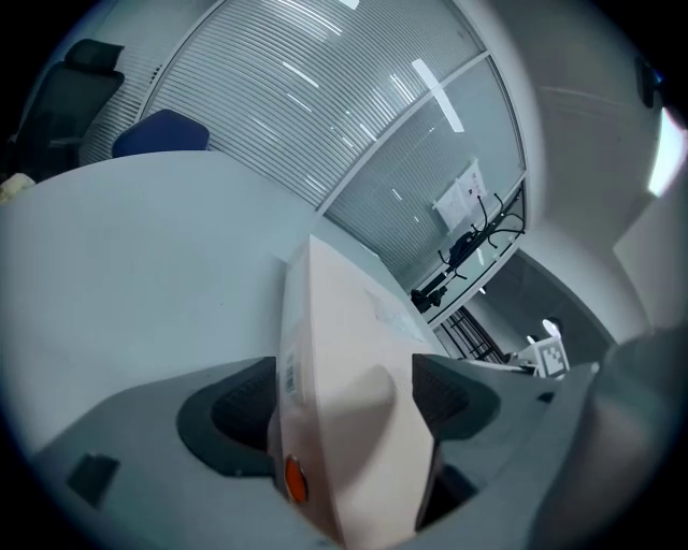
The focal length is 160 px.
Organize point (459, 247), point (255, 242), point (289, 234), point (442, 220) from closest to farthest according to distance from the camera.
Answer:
1. point (255, 242)
2. point (289, 234)
3. point (459, 247)
4. point (442, 220)

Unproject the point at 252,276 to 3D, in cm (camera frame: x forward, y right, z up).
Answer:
(18.8, -11.7, -0.2)

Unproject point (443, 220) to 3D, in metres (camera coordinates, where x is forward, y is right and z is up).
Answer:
(1.016, 0.697, 0.387)

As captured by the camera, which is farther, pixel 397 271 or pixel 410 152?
pixel 397 271

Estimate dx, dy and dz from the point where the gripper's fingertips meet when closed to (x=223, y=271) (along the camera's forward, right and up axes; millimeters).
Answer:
(50, -148, 58)

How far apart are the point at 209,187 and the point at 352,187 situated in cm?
67.2

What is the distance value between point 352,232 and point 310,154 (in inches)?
18.63

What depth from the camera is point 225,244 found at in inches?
7.47

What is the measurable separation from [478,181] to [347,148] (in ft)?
3.180

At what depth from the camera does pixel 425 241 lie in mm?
1085

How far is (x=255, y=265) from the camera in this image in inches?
8.08

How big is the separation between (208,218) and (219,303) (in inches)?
6.18

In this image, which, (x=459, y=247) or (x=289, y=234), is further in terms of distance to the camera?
(x=459, y=247)

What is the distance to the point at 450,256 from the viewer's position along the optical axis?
94.1 centimetres

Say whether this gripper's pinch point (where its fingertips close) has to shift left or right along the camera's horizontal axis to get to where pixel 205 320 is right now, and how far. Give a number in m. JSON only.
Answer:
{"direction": "left", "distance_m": 0.127}

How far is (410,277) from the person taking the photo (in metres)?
1.276

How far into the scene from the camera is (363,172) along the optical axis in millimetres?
740

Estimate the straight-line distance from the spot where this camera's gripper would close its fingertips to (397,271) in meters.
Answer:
1.158

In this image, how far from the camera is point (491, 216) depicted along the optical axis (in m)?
1.053

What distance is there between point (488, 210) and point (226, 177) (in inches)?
66.46

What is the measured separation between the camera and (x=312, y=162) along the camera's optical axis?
25.69 inches

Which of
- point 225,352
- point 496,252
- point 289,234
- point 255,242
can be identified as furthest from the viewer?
point 496,252

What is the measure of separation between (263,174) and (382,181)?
1.947 ft

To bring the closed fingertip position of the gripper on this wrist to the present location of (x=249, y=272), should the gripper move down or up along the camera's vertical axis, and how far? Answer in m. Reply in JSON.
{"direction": "up", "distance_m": 0.057}

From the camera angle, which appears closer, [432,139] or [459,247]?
[432,139]

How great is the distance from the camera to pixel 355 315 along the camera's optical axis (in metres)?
0.152

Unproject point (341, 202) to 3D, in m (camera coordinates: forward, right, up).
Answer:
(0.814, -0.021, 0.385)
